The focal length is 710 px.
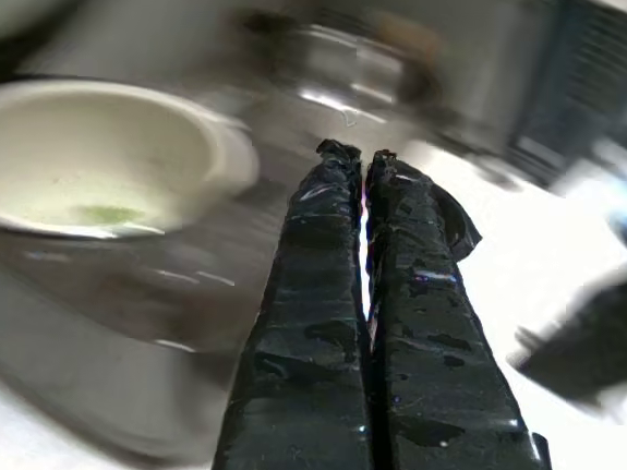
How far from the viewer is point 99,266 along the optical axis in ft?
1.48

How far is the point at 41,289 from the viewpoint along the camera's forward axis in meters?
0.44

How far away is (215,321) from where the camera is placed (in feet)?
1.39

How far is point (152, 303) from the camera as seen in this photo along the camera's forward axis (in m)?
0.41

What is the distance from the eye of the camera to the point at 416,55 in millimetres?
1010

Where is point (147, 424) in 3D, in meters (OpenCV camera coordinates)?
(-0.109, 0.125, 0.467)

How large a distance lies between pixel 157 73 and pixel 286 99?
17.5 cm

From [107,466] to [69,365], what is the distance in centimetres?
11.3

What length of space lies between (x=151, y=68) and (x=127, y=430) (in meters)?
0.58

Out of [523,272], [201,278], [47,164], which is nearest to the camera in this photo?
[201,278]

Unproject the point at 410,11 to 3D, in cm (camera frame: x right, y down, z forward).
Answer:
(13.2, -30.7, 99.2)

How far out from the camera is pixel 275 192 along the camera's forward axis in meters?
0.53

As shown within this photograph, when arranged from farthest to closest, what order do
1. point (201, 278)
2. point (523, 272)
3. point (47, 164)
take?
point (523, 272) > point (47, 164) > point (201, 278)

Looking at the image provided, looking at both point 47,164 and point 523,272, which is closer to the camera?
point 47,164

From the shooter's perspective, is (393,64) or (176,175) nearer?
(176,175)

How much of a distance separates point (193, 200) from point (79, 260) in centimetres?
18.4

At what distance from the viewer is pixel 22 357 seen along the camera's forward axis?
49.2 cm

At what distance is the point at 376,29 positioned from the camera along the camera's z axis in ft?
3.39

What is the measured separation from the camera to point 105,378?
0.45m

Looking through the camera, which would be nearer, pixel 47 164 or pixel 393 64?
pixel 47 164

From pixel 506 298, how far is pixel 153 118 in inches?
15.98

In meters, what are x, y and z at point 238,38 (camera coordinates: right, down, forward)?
(-0.111, -0.286, 1.043)

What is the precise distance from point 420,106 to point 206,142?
0.49 metres
